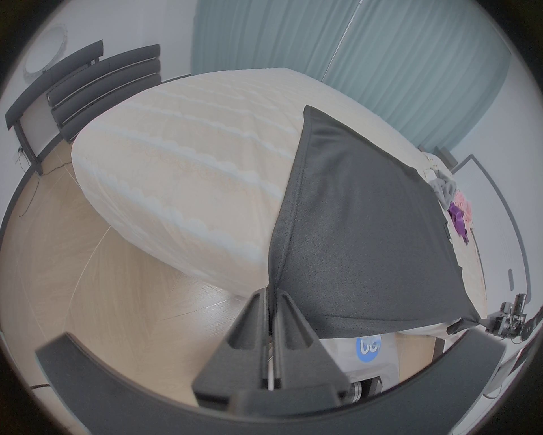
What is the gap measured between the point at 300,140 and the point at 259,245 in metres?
0.183

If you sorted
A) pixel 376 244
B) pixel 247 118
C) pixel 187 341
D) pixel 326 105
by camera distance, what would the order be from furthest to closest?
1. pixel 326 105
2. pixel 187 341
3. pixel 247 118
4. pixel 376 244

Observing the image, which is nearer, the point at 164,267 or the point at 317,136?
the point at 317,136

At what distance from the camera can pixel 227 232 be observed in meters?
0.137

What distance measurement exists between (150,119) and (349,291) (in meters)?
0.374

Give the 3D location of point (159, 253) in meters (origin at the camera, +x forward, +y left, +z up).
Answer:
(0.213, 0.192, -0.061)

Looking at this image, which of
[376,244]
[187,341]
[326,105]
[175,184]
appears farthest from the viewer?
[326,105]

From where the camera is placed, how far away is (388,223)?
185mm

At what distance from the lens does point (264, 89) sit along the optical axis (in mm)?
361

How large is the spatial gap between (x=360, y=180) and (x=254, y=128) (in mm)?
193

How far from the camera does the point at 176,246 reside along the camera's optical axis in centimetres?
15.9

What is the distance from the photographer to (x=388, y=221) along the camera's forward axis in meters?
0.187

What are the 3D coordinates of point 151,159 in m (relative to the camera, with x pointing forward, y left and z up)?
(0.142, 0.145, 0.071)

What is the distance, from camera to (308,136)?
229 millimetres

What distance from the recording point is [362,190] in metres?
0.201

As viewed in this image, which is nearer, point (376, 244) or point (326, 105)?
point (376, 244)

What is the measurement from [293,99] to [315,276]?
474 mm

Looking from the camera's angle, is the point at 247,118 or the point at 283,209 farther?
the point at 247,118

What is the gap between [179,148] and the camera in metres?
0.158

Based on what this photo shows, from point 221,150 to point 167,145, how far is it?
0.075 meters

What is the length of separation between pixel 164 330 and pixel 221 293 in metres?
0.241

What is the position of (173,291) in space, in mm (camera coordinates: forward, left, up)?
(417, 335, -254)

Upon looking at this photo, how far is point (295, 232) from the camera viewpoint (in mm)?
140
